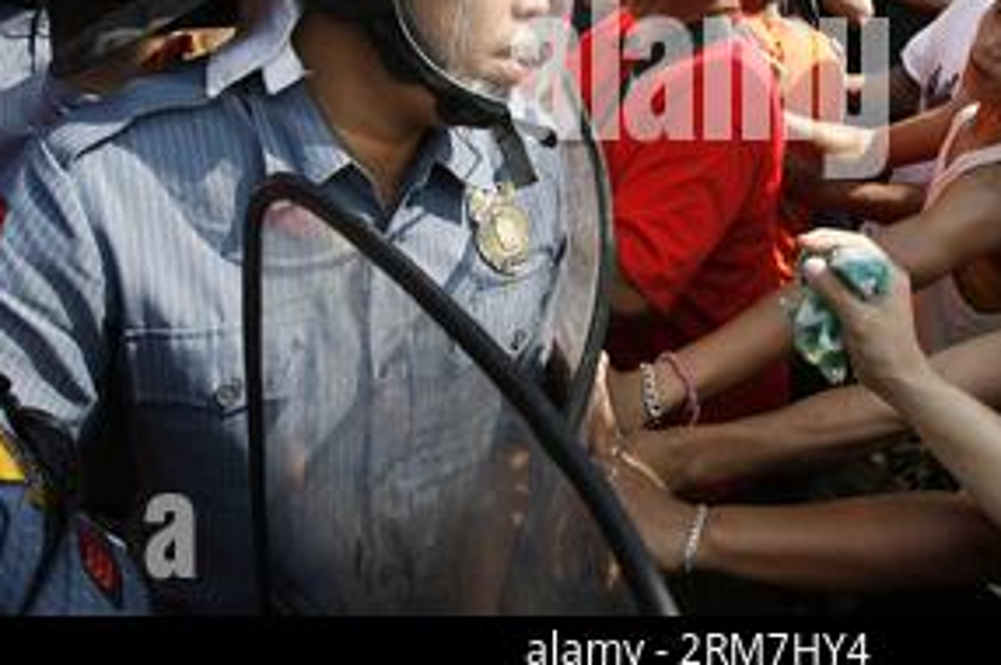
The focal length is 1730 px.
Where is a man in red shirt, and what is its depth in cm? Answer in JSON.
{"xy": [691, 113], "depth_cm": 188.0}
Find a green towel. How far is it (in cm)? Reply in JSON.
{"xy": [824, 316], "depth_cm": 145.2}
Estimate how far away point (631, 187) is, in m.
1.85
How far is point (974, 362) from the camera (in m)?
1.59
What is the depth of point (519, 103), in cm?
137.1
